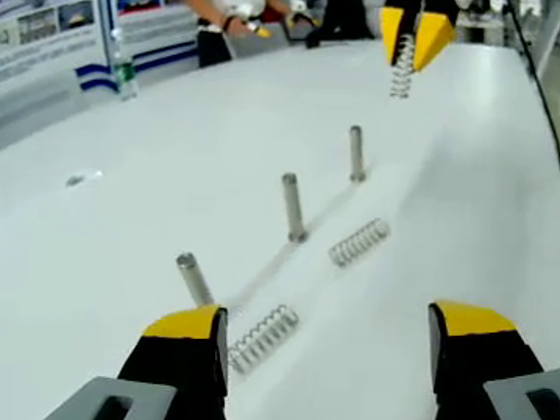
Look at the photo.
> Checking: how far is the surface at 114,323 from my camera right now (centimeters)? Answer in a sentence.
The distance from the camera to the surface at 114,323 is 21.2 cm.
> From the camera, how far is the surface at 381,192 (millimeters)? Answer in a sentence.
Seen from the camera, the surface at 381,192 lies at a depth of 312 mm.
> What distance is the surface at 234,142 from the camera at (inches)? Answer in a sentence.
From the viewpoint of this photo, the surface at 234,142 is 18.6 in away.
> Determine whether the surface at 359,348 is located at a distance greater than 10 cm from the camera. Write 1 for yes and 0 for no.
1
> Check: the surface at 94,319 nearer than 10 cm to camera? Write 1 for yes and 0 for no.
0
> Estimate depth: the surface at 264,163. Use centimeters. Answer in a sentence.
The surface at 264,163 is at a depth of 40.2 cm.
